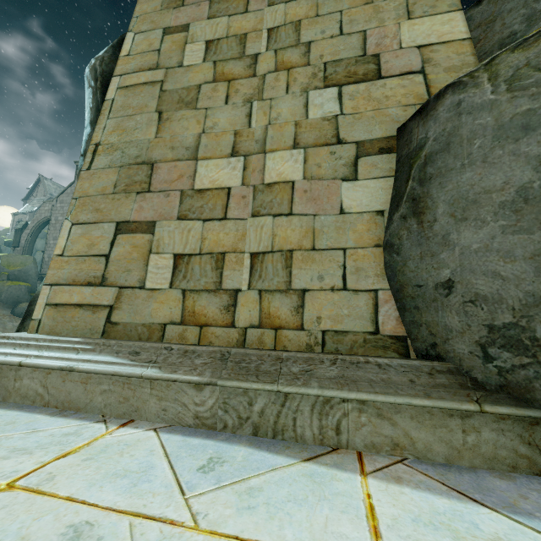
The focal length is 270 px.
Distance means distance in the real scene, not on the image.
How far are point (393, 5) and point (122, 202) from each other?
10.9ft

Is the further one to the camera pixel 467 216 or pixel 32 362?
pixel 32 362

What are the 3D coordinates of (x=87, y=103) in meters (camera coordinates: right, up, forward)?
(-2.38, 2.17, 3.52)

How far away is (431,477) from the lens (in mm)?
1329

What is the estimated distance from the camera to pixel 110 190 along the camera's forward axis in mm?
2859

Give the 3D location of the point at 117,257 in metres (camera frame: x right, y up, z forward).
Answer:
(-1.49, 0.13, 2.62)

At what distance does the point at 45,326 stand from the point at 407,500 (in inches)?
124

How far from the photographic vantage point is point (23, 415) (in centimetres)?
191

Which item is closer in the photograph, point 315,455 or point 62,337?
point 315,455

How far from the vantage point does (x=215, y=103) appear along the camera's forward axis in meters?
2.85

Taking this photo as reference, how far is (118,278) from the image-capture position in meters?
2.55

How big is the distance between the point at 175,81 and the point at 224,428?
3.51m

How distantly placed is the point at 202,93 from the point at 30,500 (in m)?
3.39

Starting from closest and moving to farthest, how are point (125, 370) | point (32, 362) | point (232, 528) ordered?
point (232, 528)
point (125, 370)
point (32, 362)

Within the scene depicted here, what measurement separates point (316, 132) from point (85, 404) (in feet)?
9.60

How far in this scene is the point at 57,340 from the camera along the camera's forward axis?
2371 mm

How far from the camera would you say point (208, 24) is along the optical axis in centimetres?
318

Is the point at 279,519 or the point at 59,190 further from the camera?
the point at 59,190

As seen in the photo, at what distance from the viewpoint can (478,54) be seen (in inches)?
111

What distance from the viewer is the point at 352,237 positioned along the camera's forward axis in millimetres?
2162

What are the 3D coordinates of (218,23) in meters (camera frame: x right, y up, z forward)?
(-0.61, 2.88, 3.15)

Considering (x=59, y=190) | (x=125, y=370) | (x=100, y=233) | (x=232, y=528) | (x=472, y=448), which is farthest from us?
(x=59, y=190)

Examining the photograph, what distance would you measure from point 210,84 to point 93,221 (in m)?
1.93
